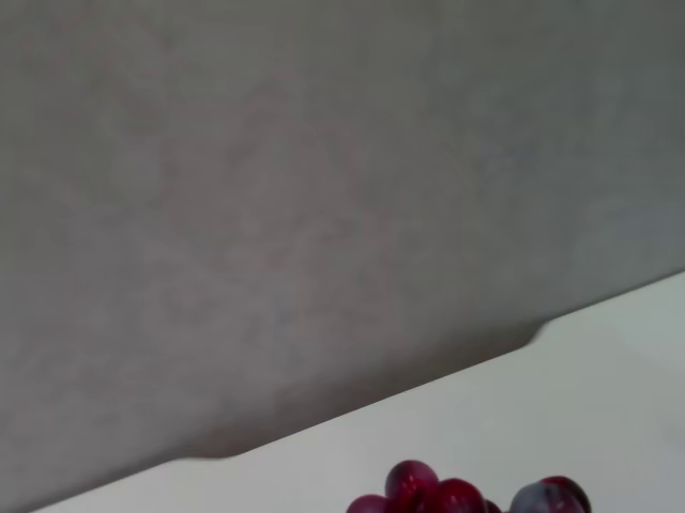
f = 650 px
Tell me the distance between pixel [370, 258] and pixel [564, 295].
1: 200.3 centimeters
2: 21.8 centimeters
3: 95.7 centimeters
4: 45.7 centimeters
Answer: 2
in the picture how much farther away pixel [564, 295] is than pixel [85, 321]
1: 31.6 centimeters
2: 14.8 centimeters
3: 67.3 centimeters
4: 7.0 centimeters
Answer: 2
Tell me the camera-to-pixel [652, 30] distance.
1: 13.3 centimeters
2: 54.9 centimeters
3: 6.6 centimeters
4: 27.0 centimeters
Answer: 2
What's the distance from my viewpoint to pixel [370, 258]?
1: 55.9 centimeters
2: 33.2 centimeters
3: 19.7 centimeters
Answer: 1
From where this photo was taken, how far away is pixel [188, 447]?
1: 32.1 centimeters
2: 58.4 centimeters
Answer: 2
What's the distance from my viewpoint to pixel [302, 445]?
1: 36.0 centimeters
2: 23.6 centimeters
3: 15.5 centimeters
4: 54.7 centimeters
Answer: 4
